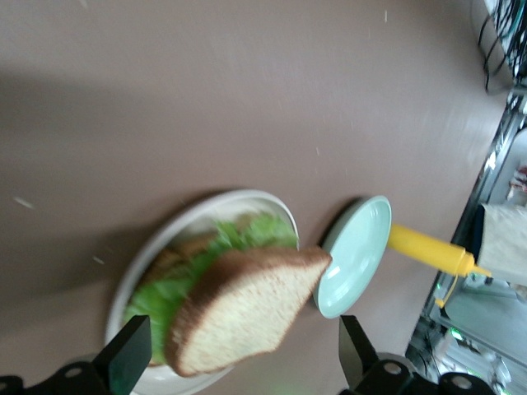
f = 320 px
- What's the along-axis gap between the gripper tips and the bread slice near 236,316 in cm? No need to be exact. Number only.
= 5
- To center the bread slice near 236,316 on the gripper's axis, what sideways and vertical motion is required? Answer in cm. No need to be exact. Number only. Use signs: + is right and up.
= -1, -2
